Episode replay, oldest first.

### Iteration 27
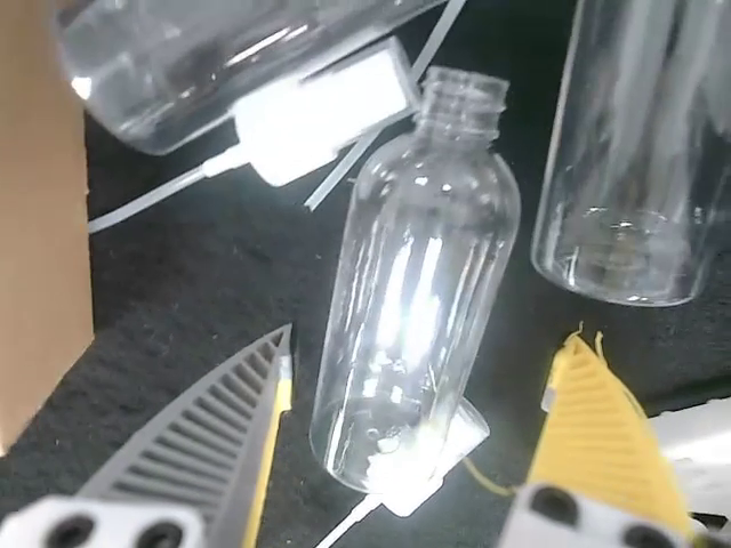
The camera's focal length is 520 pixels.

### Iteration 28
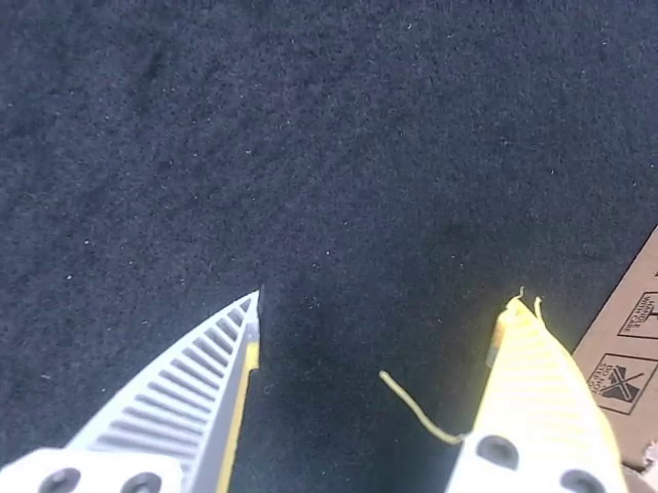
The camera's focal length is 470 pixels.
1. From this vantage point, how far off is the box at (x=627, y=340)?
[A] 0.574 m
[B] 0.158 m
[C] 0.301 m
B
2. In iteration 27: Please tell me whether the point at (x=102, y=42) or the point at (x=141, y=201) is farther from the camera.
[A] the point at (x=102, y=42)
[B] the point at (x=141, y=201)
B
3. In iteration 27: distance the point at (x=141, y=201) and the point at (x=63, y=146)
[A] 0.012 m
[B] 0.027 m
B
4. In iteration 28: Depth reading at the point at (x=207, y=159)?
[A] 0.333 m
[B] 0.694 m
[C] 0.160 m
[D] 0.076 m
C
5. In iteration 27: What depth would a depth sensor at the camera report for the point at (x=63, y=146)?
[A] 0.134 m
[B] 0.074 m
A
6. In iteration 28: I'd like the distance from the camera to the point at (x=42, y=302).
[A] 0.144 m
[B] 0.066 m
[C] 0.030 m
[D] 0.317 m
A
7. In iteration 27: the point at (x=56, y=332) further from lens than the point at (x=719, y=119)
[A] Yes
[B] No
A
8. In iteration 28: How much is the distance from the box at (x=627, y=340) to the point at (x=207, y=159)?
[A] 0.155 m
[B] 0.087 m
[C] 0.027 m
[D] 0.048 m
A
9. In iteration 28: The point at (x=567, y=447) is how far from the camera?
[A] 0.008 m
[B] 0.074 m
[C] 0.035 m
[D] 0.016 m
B
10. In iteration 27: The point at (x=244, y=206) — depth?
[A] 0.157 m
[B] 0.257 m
A
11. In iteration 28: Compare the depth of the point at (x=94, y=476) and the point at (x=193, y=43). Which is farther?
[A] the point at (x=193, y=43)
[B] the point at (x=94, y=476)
A
